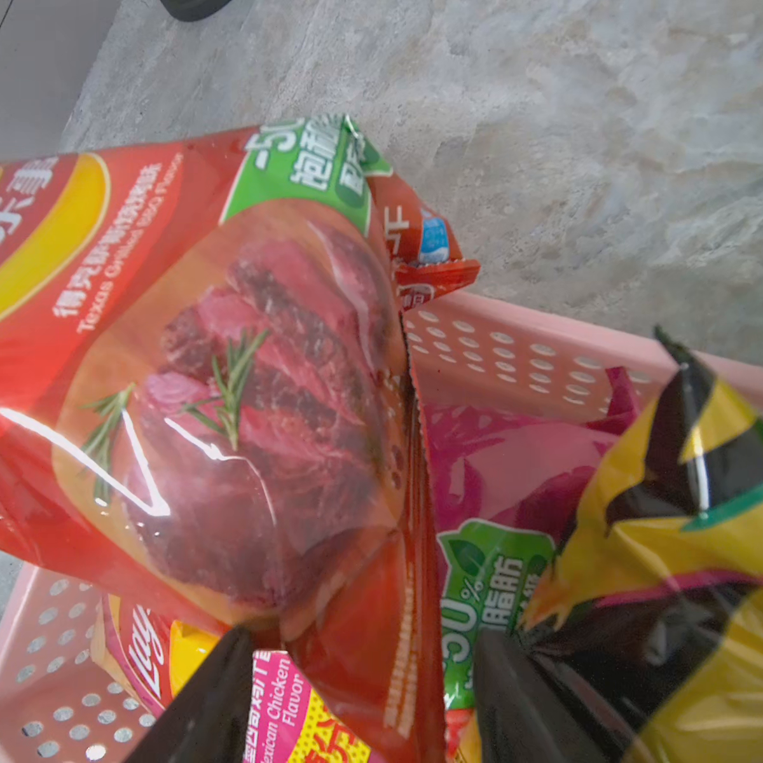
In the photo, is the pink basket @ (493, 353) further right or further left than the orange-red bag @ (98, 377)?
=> right
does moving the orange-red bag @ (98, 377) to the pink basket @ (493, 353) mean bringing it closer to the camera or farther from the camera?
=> farther
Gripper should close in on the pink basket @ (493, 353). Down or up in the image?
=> up
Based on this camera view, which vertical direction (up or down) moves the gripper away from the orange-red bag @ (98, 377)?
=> down
